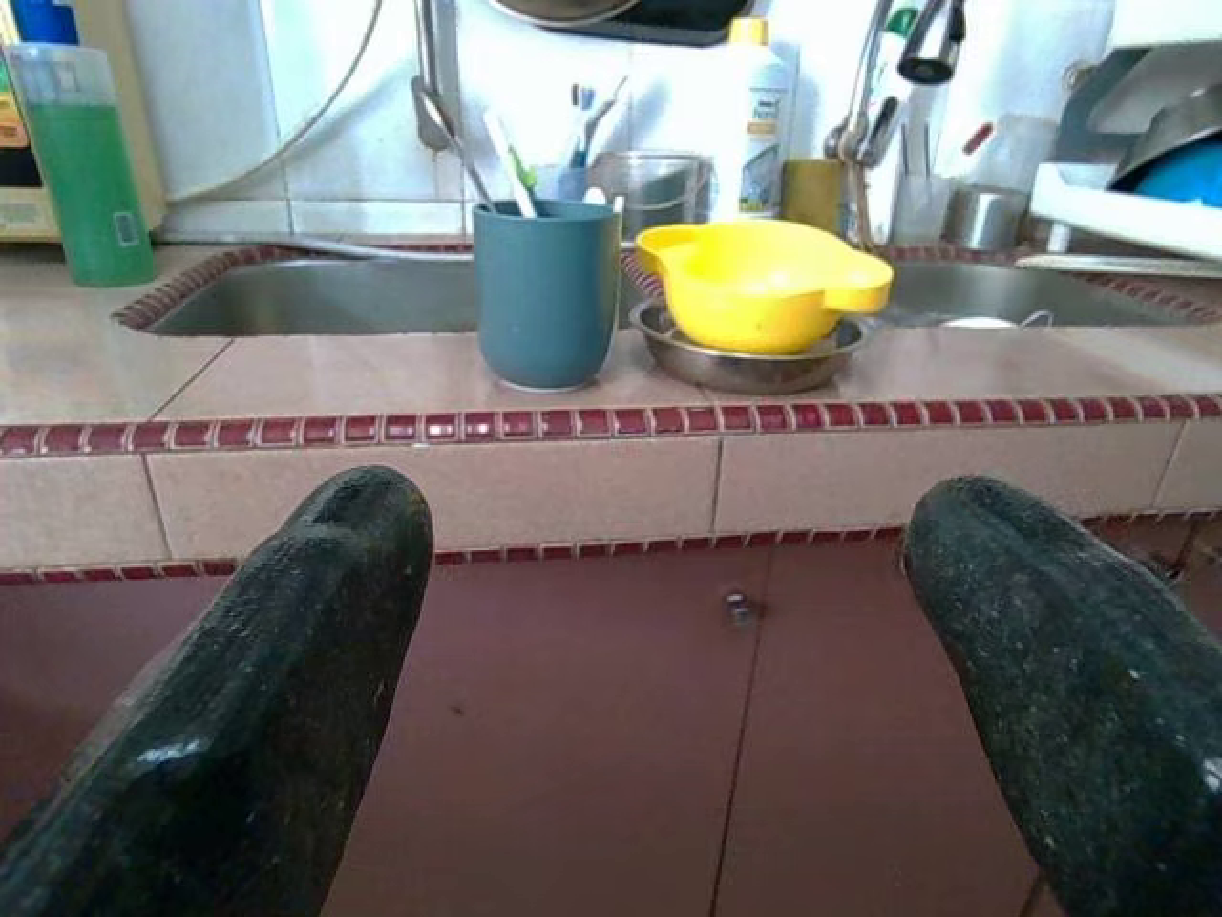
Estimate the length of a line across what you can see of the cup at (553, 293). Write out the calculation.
True span ≈ 7.6 cm
Edges: (476, 293), (619, 293)
Span in the image = 619 - 476 = 143 px
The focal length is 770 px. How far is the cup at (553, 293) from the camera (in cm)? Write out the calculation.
Distance = focal length * true span / span in the image = 770 * 7.6 / 143 = 40.9 cm
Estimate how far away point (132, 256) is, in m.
0.61
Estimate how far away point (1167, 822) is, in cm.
5.8
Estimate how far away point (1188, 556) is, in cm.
57.6
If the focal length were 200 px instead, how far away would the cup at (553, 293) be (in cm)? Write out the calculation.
Distance = focal length * true span / span in the image = 200 * 7.6 / 143 = 10.6 cm
